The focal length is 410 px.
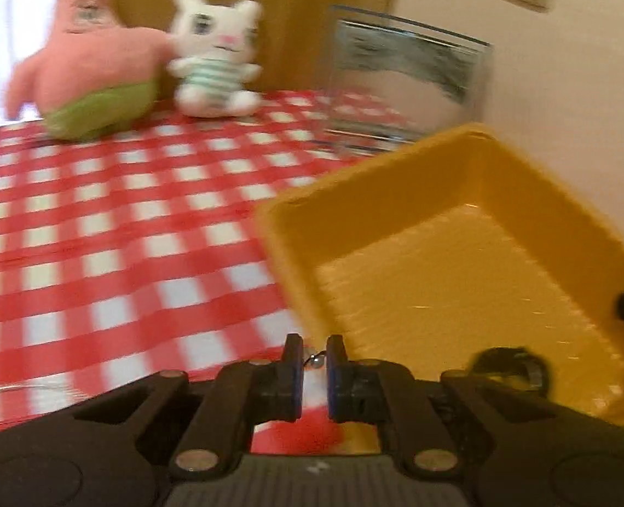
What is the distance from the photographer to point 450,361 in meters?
0.247

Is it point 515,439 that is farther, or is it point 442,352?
point 442,352

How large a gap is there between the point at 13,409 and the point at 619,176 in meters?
0.576

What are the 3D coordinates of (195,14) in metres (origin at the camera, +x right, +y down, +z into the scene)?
(-0.147, -0.298, 0.433)

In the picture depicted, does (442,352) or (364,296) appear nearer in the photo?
(442,352)

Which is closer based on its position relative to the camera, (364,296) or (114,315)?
(114,315)

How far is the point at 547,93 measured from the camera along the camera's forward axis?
16.28 inches

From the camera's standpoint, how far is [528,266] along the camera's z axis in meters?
0.282

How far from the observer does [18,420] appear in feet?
0.593

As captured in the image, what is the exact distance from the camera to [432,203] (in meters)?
0.328

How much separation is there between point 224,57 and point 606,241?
45.6 centimetres

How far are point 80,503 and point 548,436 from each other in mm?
79

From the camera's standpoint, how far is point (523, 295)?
0.268m

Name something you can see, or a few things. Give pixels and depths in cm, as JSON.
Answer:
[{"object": "checked tablecloth", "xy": [54, 248], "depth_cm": 29.3}, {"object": "yellow tray", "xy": [570, 209], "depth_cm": 23.8}]

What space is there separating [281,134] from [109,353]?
35.8 cm

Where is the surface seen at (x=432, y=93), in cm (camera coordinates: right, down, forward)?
(14.9, -19.8, 46.5)

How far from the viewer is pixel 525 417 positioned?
0.236ft

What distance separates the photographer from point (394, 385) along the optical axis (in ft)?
0.294
